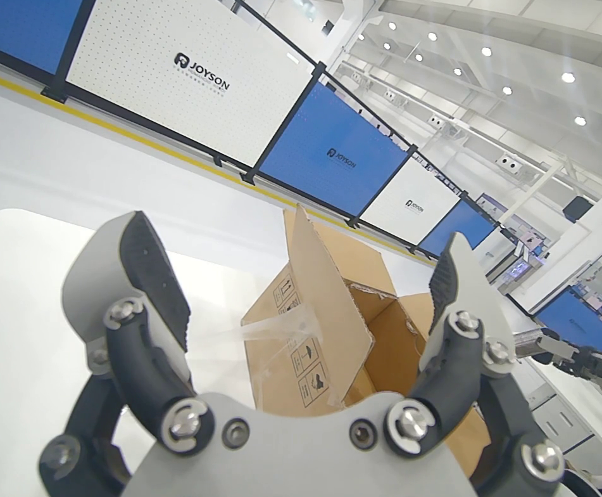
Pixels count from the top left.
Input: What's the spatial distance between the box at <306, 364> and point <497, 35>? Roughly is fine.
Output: roughly 10.8 metres
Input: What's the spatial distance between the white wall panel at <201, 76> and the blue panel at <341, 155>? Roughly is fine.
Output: roughly 1.5 metres
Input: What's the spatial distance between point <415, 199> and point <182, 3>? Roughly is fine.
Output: roughly 3.1 metres
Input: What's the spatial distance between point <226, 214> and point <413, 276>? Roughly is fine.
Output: roughly 2.5 metres
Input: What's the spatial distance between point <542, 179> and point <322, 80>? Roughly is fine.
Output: roughly 7.4 metres
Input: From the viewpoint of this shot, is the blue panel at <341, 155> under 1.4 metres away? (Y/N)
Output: N
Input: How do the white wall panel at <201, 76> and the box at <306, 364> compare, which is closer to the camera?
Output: the box
